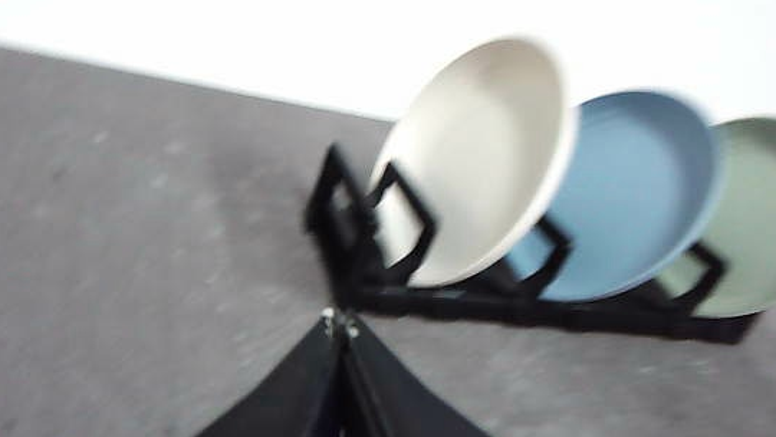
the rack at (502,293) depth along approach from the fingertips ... 34.9cm
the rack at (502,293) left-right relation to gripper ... right
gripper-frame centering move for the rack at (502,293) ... right 12.6cm, then down 17.7cm
